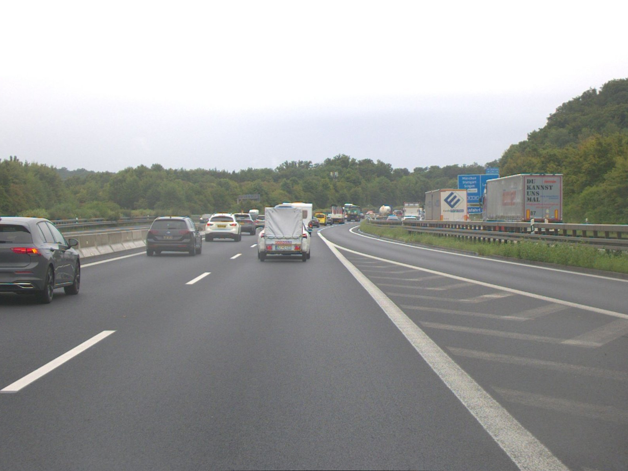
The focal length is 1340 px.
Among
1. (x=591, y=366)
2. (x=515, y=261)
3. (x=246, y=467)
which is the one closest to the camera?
(x=246, y=467)

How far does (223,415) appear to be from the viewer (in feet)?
33.7

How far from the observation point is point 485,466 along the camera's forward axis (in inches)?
321

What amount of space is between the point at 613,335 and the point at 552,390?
18.7 feet

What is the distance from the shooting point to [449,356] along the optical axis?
1455 cm

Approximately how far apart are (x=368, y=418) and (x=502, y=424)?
996 mm

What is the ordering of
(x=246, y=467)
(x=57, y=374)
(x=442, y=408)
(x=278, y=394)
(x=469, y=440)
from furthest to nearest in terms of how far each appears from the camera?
(x=57, y=374) → (x=278, y=394) → (x=442, y=408) → (x=469, y=440) → (x=246, y=467)

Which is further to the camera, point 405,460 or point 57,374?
point 57,374

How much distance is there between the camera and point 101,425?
9.62m

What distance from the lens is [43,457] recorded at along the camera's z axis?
27.7ft

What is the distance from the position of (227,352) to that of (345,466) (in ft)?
22.2

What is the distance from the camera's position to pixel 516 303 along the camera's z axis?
2353cm

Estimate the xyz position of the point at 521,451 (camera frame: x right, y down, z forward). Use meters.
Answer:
(1.35, 1.39, 8.74)

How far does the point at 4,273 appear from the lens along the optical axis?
69.1 ft

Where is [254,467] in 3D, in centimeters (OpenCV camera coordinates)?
(-36, 139, 815)

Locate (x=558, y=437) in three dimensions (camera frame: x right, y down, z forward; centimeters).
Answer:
(166, 136, 912)

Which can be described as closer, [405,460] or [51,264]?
[405,460]

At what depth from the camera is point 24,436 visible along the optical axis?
924 cm

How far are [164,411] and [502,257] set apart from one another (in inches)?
1535

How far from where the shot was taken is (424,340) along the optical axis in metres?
16.3

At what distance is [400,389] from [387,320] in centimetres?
770

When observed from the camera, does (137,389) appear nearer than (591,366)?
Yes

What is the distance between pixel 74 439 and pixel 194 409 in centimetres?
146
